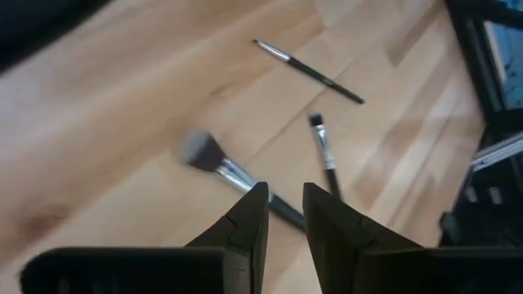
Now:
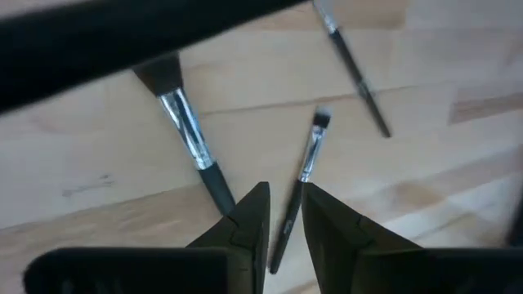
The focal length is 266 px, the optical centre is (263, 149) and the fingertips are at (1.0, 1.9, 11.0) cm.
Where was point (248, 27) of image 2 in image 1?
[239, 90]
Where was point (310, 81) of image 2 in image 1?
[294, 99]
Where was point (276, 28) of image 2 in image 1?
[255, 80]
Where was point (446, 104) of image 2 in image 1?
[382, 55]
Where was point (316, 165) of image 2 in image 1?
[333, 150]
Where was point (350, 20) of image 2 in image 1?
[293, 43]
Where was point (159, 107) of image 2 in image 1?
[217, 178]
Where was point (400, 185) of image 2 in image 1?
[390, 131]
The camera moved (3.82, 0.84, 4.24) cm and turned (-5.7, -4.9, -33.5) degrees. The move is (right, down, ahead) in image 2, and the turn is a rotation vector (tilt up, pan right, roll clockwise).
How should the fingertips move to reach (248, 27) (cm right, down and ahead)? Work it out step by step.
Same point in image 1: (239, 90)
Lens distortion: small
Corrected for the turn = (239, 90) rotated by (5.7, 4.9, 33.5) degrees = (305, 66)
Disparity in x = 305 - 248 = 57 px
Pixels from centre = 305 - 263 = 42 px
Depth = (focal length × move right - pixels from centre × move ahead) / disparity = (266 × 3.82 - 42 × 4.24) / 57 = (1016.12 - 178.08) / 57 = 838.04 / 57 = 14.7 cm
Right of the camera = (x - centre x) × depth / focal length = (248 - 263) × 14.7 / 266 = -0.8 cm
Down from the camera = (y - centre y) × depth / focal length = (27 - 149) × 14.7 / 266 = -6.7 cm
Offset = (right, down, depth) - fingertips = (-0.8, -6.7, 14.7) - (1.0, 1.9, 11.0) = (-1.8, -8.6, 3.7) cm
Is that point where the fingertips would close? no
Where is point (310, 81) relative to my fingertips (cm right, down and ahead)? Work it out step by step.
Same point in image 1: (294, 99)
Lens distortion: small
Corrected for the turn = (294, 99) rotated by (5.7, 4.9, 33.5) degrees = (348, 105)
Disparity in x = 348 - 310 = 38 px
Pixels from centre = 348 - 263 = 85 px
Depth = (focal length × move right - pixels from centre × move ahead) / disparity = (266 × 3.82 - 85 × 4.24) / 38 = (1016.12 - 360.4) / 38 = 655.72 / 38 = 17.3 cm
Right of the camera = (x - centre x) × depth / focal length = (310 - 263) × 17.3 / 266 = 3.1 cm
Down from the camera = (y - centre y) × depth / focal length = (81 - 149) × 17.3 / 266 = -4.4 cm
Offset = (right, down, depth) - fingertips = (3.1, -4.4, 17.3) - (1.0, 1.9, 11.0) = (2.1, -6.3, 6.3) cm
Is that point where the fingertips would close? no
